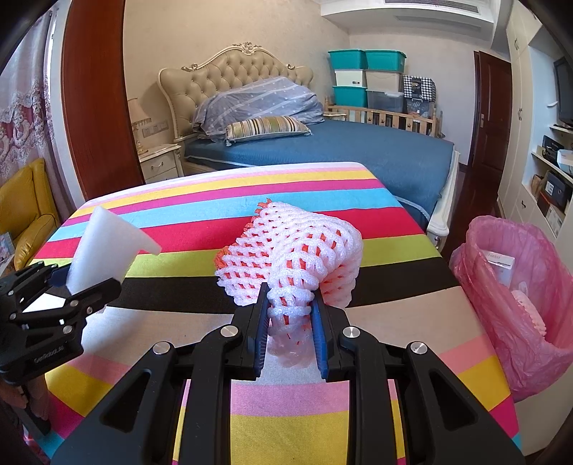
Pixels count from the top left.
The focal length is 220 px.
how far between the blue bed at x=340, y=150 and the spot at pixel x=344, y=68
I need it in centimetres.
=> 273.9 centimetres
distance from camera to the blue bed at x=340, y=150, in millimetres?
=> 1022 millimetres
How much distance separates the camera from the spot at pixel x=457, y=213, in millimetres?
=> 1694 millimetres
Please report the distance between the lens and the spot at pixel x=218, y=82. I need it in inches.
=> 66.9 inches
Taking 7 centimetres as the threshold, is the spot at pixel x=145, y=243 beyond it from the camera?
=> Yes
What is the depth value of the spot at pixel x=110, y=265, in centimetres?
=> 12.6 centimetres
